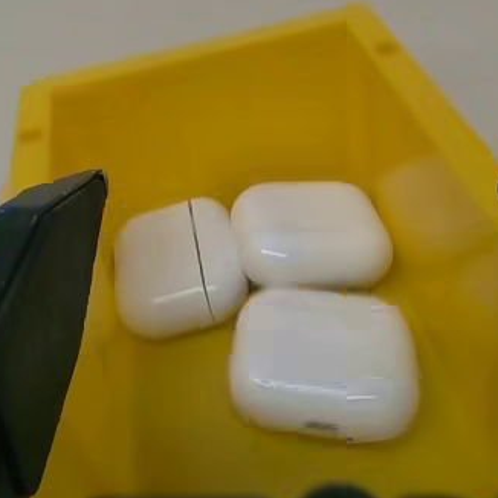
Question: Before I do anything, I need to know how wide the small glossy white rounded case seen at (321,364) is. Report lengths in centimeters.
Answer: 5.1

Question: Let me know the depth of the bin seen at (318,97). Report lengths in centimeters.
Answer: 20.6

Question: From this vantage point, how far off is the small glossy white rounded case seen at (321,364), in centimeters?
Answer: 16.1

